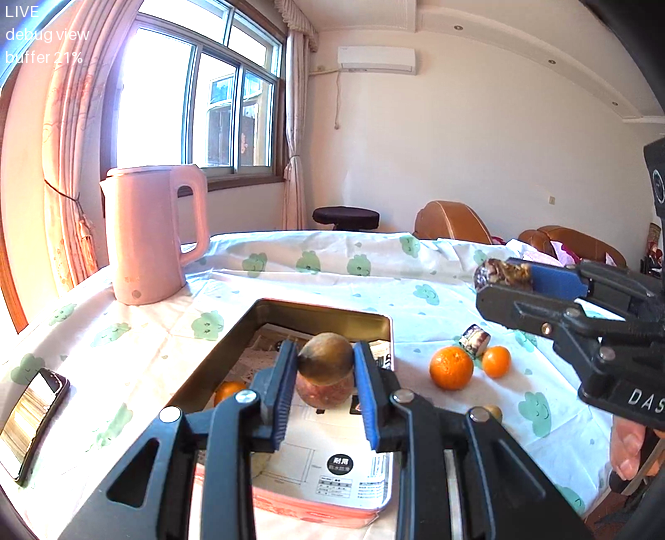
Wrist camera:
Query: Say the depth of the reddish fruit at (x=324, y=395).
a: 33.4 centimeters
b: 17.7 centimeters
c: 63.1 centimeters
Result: b
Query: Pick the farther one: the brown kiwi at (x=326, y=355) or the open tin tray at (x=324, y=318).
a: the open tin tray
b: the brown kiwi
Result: a
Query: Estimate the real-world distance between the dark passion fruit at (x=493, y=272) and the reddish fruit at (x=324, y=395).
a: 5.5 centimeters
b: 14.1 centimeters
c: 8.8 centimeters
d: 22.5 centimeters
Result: b
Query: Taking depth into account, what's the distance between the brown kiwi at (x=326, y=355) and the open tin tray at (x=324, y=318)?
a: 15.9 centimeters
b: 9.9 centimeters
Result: a
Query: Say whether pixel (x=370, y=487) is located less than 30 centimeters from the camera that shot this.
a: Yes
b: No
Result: a
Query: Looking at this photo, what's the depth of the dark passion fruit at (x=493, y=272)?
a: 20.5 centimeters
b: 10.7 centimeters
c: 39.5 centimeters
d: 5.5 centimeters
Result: b
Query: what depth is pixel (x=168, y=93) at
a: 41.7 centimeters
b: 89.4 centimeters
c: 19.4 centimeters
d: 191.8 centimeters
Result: b
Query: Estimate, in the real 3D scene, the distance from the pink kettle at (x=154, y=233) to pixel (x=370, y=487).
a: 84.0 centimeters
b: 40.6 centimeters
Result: b
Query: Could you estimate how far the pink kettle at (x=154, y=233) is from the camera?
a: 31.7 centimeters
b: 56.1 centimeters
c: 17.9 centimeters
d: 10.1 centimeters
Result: a
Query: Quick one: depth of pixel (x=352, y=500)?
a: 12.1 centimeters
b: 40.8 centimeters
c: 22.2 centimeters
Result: a
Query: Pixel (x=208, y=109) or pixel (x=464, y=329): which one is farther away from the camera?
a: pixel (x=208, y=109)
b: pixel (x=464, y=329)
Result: a
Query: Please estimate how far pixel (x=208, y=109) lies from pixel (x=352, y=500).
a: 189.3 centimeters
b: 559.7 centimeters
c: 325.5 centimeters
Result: a
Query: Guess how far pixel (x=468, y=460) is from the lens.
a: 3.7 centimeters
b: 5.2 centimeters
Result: b
